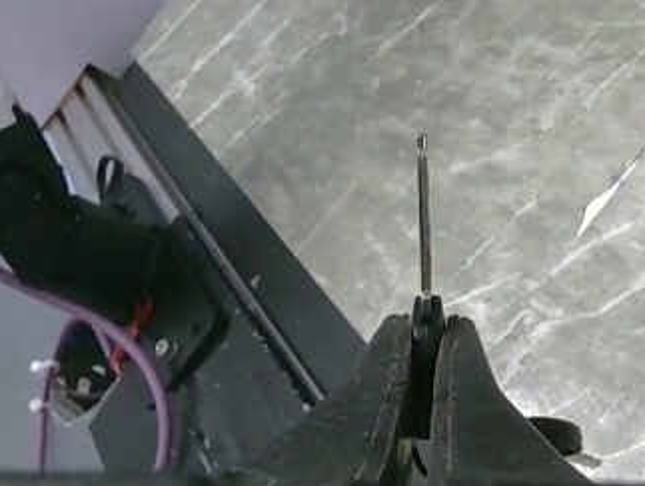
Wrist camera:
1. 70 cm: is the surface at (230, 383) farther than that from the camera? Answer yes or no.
no
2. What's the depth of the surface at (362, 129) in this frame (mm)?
448 mm
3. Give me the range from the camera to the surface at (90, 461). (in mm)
499 mm
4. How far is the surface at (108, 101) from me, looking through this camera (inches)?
27.9 in
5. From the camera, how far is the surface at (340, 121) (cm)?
46.5 cm
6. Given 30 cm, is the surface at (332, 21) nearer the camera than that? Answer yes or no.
no
